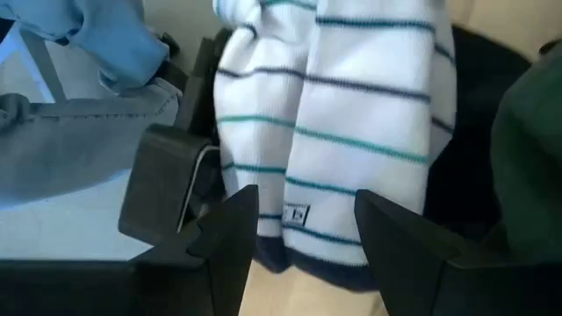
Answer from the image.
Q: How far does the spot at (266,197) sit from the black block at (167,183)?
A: The distance is about 3.6 centimetres.
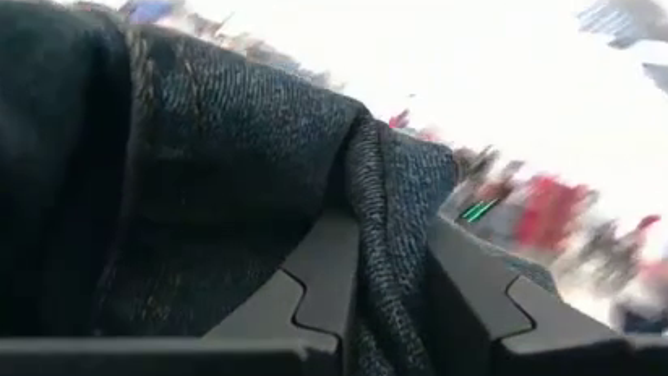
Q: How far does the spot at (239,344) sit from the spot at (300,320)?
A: The distance is about 2.7 centimetres.
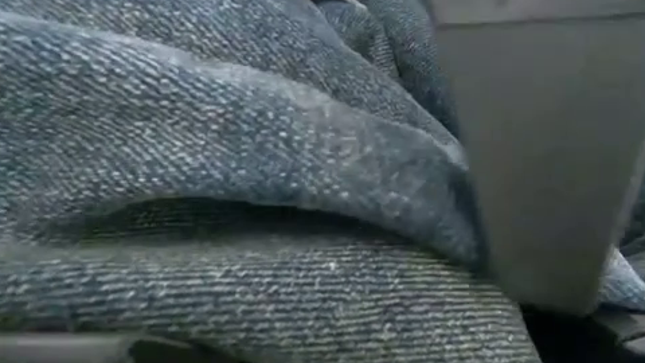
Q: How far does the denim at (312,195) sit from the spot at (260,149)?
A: The distance is about 0.9 centimetres.
